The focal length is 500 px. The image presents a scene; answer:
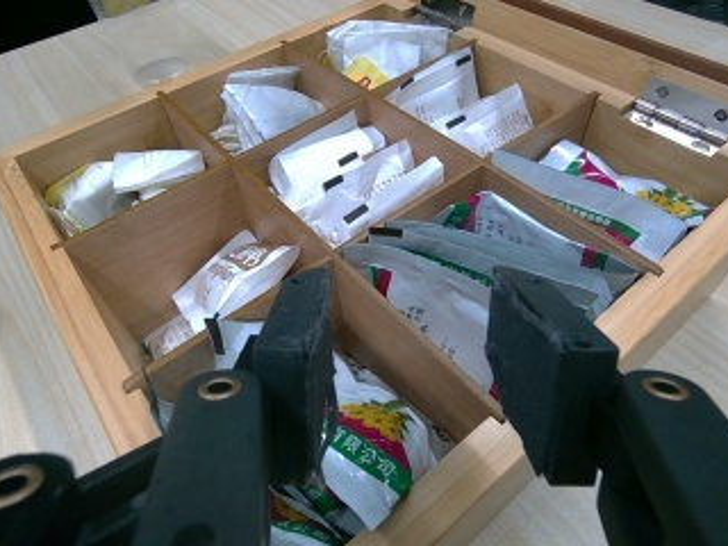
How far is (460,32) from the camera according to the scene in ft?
0.827

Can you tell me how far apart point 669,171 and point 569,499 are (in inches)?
5.27

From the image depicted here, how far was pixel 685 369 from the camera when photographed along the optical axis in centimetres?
20.7

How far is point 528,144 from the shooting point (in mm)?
196

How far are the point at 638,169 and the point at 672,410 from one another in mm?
177

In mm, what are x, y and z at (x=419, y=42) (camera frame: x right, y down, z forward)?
(29, -120, 255)

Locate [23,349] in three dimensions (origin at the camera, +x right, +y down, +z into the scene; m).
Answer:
(-0.162, 0.036, 0.236)

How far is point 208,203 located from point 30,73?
33.3 cm

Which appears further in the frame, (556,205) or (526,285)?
(556,205)

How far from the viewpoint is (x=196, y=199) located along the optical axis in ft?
0.641

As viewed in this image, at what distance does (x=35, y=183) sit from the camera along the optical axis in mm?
217

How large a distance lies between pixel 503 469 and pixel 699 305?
0.536 ft

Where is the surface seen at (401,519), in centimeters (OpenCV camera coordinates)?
(0.8, 5.4, 10.8)

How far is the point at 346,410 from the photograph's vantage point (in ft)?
0.434

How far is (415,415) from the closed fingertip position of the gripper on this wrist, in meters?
0.045

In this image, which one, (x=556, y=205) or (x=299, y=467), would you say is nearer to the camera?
(x=299, y=467)

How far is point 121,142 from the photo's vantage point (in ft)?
0.763

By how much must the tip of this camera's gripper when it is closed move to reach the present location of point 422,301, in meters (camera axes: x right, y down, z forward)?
(0.009, 0.003, 0.047)

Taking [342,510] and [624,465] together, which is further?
[342,510]

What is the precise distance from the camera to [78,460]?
199 mm

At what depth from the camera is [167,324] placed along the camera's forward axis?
221mm

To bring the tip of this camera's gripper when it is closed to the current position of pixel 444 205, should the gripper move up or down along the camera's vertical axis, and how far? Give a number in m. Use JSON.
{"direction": "up", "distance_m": 0.030}

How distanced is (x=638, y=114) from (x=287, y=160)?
0.147 metres

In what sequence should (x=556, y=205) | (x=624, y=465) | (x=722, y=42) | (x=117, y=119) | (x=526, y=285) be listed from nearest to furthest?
(x=624, y=465) < (x=526, y=285) < (x=556, y=205) < (x=117, y=119) < (x=722, y=42)

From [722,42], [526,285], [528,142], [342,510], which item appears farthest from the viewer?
[722,42]

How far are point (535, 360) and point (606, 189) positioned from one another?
116mm

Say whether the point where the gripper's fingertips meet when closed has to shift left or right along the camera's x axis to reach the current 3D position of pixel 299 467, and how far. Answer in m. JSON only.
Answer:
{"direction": "left", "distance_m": 0.018}
